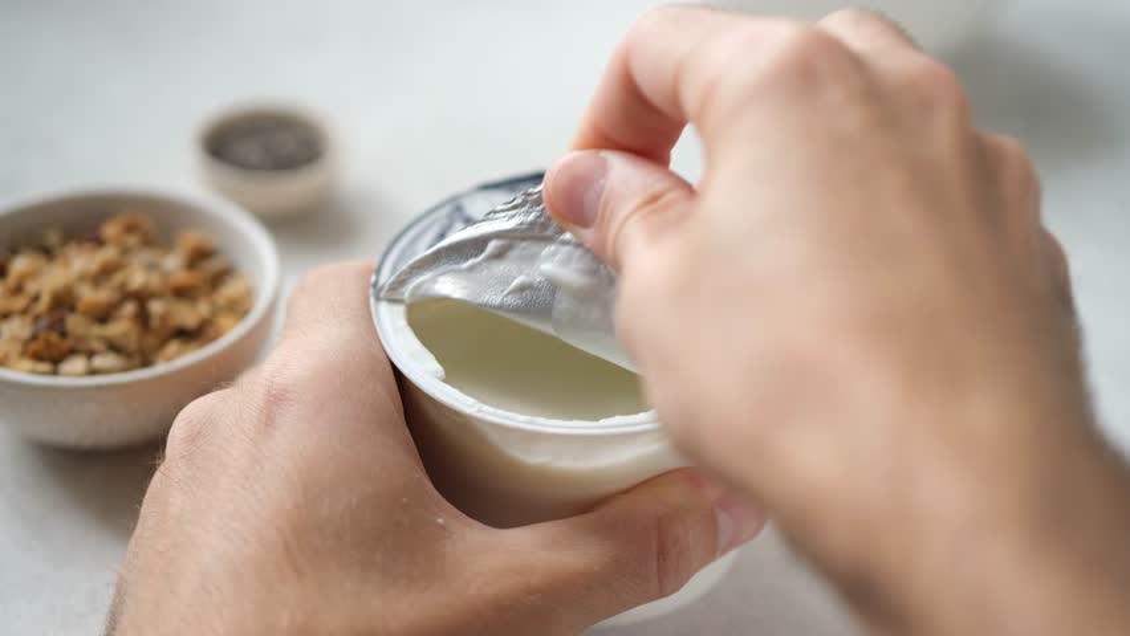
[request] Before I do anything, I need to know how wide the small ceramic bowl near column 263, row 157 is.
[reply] 0.059 m
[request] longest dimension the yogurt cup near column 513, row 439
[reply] 0.124 m
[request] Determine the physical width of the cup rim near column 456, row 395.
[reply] 0.084 m
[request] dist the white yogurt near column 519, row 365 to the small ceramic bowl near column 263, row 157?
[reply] 0.222 m
